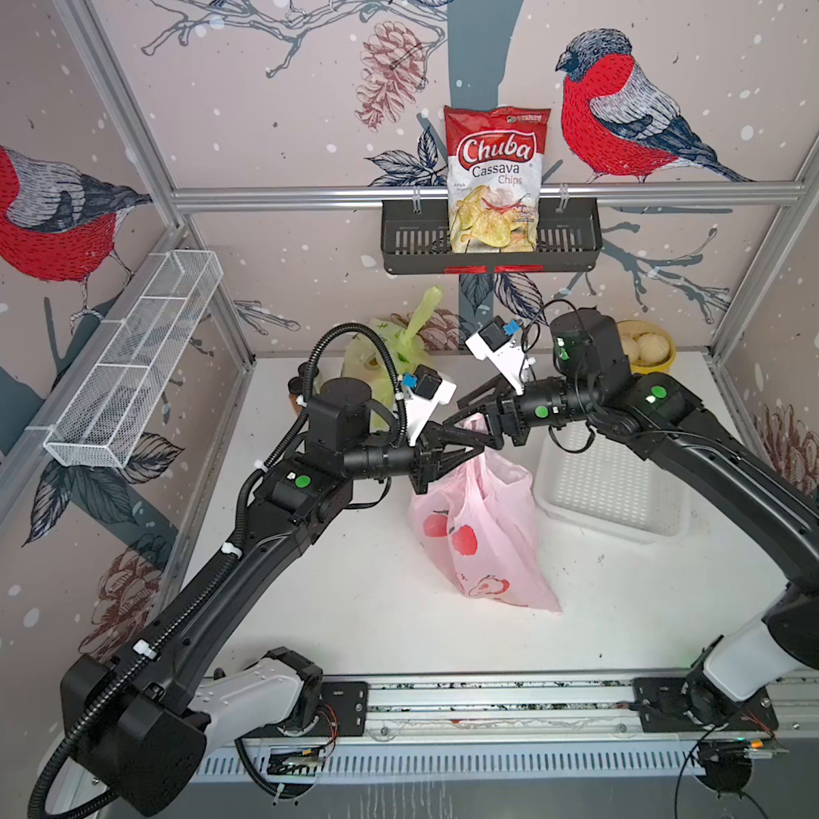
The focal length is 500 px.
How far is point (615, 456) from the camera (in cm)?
103.5
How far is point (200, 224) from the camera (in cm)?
101.3
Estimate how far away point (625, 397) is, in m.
0.52
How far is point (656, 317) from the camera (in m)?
1.22
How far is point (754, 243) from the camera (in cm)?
107.7
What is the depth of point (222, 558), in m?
0.47
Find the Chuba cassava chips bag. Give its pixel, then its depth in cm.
(493, 200), 86.6 cm
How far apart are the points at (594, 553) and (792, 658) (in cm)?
43.1
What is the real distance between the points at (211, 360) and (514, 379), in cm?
84.4
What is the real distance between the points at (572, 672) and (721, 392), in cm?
73.8
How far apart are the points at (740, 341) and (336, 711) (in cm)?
114.7
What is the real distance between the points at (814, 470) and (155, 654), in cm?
109.0
